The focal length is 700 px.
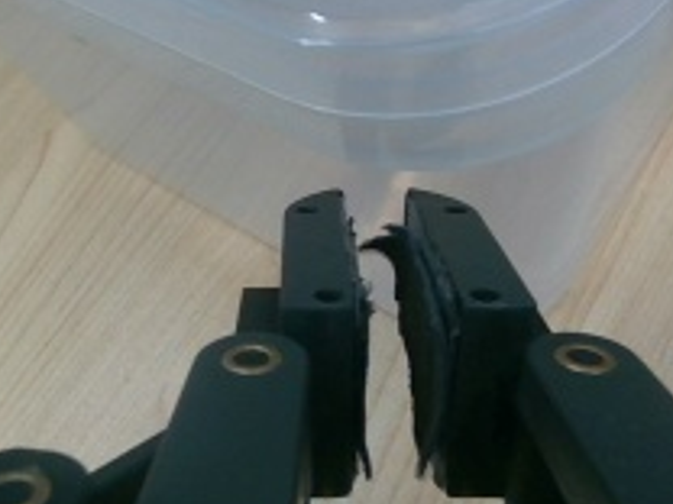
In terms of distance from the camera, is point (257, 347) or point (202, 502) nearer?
point (202, 502)

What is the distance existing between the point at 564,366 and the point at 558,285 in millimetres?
105

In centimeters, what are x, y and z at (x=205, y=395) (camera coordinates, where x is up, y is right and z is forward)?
(-1.4, -1.3, 7.0)

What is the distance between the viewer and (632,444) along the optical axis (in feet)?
0.206

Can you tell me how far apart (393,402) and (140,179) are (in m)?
0.108

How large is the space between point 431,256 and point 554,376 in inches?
1.16

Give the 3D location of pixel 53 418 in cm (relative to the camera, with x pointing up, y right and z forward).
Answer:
(-4.6, -7.8, 19.1)

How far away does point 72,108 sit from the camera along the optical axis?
0.216 meters

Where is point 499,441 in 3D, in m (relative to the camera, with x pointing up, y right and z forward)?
(-0.023, 0.020, 0.086)

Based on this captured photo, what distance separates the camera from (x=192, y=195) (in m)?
0.209

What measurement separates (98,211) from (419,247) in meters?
0.145

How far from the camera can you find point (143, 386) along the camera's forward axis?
189 millimetres

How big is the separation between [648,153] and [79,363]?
0.543 ft

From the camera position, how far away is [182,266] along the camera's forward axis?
203 millimetres

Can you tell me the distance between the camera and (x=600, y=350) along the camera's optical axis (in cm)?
7.8

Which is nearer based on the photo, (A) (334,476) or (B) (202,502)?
(B) (202,502)

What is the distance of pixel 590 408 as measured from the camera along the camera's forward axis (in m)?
0.068

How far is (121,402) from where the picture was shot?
189mm

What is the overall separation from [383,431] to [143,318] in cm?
7.6

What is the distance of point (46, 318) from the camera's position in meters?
0.206
